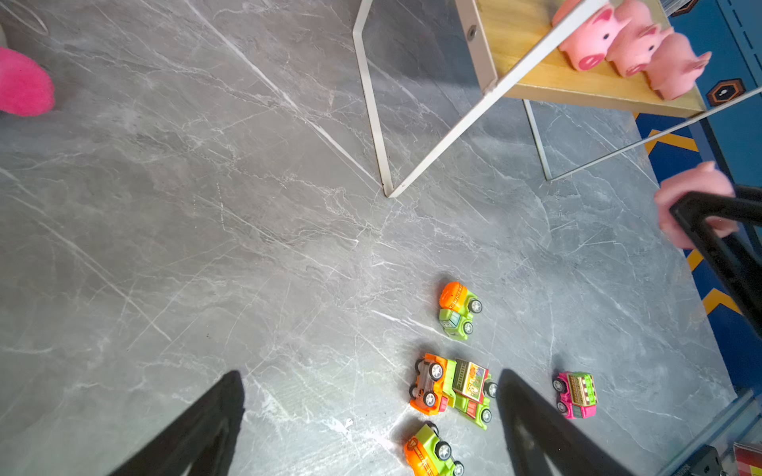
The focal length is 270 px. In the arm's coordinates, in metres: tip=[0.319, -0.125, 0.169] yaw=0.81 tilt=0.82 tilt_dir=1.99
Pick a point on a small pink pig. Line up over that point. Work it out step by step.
Small pink pig: pixel (673, 70)
Spot straight below the gripper: (306, 344)
Offset right in the image ≈ 0.250 m
Offset up in the image ≈ 0.197 m
Image right, in the arm's axes = (cos(yaw), sin(yaw)) = (cos(0.81), sin(0.81)) = (0.689, 0.724)
Image up, in the arm's axes = (-sin(yaw), cos(yaw)) = (-0.724, 0.689)
Move = offset right · image right + offset up · image up = 0.250 · (0.689, 0.724) + 0.197 · (-0.724, 0.689) = (0.030, 0.317) m
Target = tip + move = (0.319, -0.125) + (0.030, 0.317) = (0.349, 0.192) m
Length of the move = √(0.030² + 0.317²) = 0.318 m
Lined up already (within 0.02 m)? 0.318 ≥ 0.02, so no
